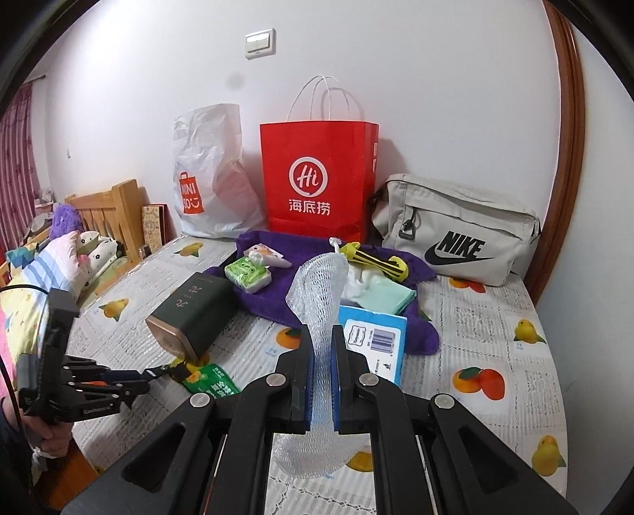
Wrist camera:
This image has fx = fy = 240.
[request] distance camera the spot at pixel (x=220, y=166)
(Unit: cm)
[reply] About 45.6 centimeters.
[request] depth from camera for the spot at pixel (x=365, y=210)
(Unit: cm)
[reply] About 48.9 centimeters.
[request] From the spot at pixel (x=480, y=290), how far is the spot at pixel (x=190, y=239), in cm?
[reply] About 69.9 centimeters.
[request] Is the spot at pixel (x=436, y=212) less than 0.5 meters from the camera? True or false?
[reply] True.
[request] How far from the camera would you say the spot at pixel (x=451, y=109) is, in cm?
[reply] About 40.2 centimeters.
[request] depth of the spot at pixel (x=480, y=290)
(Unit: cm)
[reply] About 41.5 centimeters.
